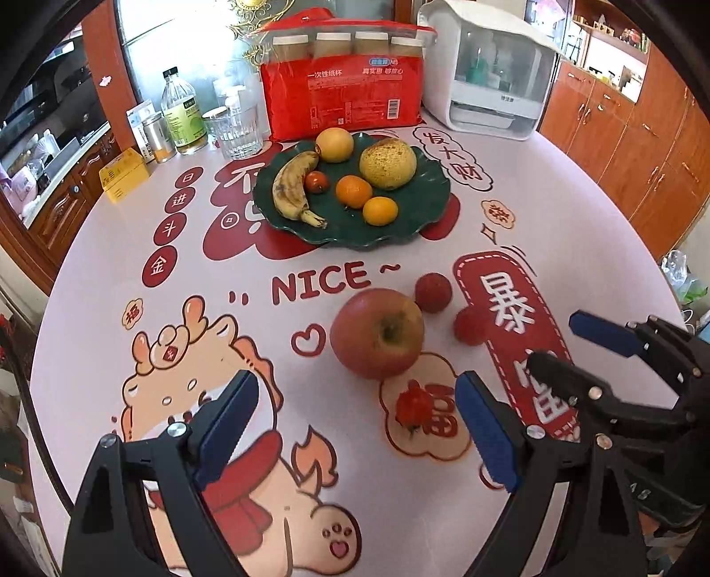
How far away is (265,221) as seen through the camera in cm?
29.1

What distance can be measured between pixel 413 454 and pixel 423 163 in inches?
13.00

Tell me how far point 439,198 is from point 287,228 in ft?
0.554

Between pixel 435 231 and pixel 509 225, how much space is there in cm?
10.8

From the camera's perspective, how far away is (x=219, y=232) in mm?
285

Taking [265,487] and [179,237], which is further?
[179,237]

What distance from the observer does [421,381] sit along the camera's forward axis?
0.653 feet

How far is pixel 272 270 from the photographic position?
25.5 centimetres

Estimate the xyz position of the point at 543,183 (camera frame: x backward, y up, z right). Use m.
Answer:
(-0.359, 0.205, 0.333)

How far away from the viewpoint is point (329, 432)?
180 mm

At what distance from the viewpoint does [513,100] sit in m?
0.344

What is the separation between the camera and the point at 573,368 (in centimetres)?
9.7

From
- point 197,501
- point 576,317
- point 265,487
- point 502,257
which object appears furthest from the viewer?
point 502,257

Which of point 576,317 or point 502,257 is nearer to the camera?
point 576,317

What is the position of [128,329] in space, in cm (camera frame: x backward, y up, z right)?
(-21.8, -3.1, -24.1)

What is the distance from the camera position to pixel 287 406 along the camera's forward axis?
189mm

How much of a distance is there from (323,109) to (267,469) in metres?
0.467
